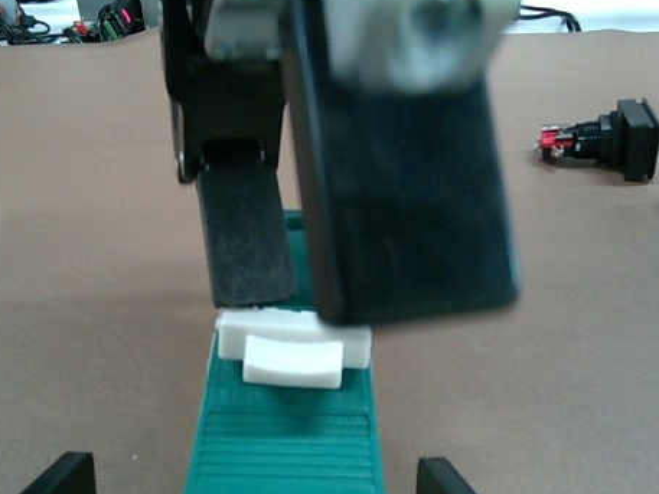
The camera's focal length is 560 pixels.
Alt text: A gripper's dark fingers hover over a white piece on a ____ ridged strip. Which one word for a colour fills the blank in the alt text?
Green
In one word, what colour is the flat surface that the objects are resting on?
Brown
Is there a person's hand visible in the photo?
No, there isn't one.
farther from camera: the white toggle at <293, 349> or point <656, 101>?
point <656, 101>
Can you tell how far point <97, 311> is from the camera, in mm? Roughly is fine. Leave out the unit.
214
